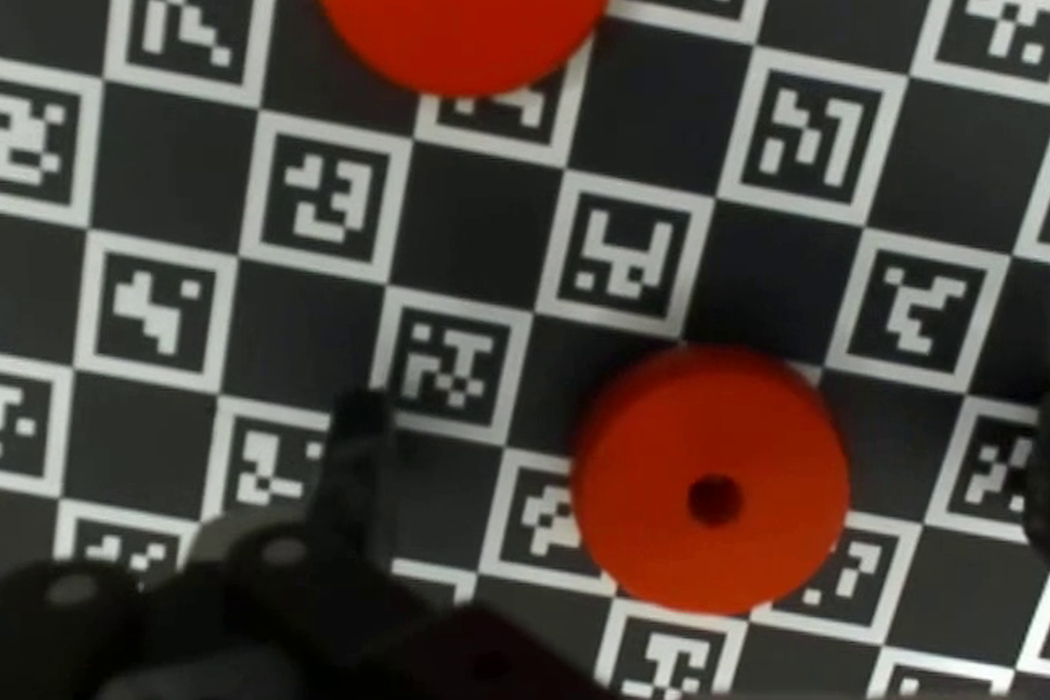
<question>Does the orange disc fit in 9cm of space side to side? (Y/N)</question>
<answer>Y</answer>
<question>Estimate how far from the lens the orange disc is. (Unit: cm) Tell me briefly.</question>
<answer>From the lens, the orange disc is about 15.0cm away.</answer>
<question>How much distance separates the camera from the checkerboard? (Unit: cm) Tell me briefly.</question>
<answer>From the viewpoint of this photo, the checkerboard is 16.0cm away.</answer>
